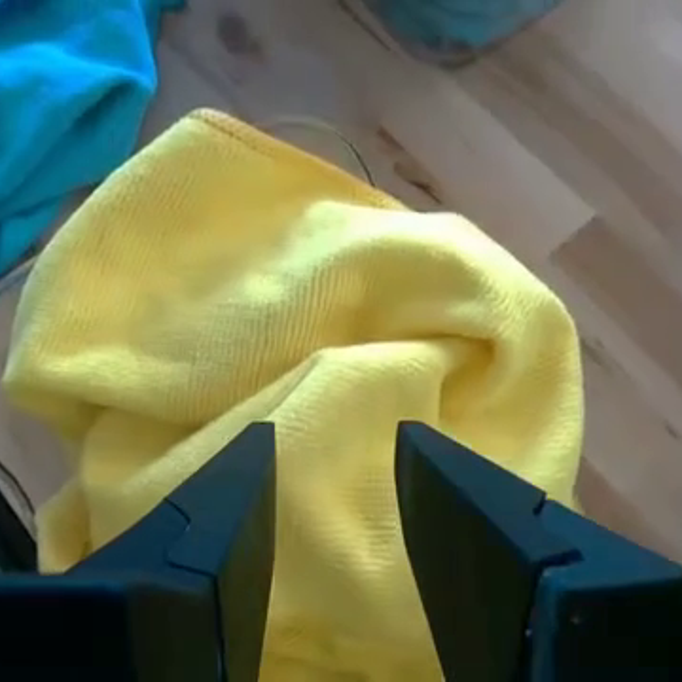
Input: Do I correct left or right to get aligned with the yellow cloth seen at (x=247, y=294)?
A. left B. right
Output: A
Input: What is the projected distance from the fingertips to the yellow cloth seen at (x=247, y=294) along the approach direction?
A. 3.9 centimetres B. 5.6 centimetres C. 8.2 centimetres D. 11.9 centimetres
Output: C
